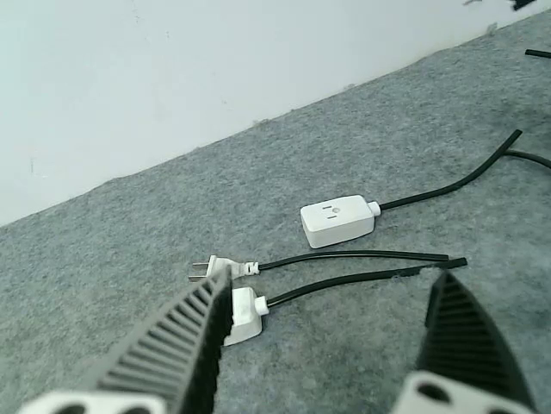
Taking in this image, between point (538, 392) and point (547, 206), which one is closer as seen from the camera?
point (538, 392)

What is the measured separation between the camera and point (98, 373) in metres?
0.08

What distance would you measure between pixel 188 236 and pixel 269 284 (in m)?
0.10

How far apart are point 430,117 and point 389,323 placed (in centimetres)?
22.9

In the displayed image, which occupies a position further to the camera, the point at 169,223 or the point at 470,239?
the point at 169,223

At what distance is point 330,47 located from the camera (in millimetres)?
440

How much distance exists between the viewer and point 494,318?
214 mm

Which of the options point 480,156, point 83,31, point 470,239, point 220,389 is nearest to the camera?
point 220,389

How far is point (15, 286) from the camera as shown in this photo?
35.5 cm

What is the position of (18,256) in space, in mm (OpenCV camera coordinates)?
(-256, 49, 391)

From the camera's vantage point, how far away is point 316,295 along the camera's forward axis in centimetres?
25.8

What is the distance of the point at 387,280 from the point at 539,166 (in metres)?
0.15

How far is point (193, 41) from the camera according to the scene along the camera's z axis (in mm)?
406

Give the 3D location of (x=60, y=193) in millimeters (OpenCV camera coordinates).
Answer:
(-247, -16, 452)

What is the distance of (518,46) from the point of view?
1.428ft

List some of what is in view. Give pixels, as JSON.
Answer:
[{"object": "plug", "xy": [214, 267]}]

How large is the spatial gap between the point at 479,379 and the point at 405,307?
160mm

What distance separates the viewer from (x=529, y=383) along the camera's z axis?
0.19 m
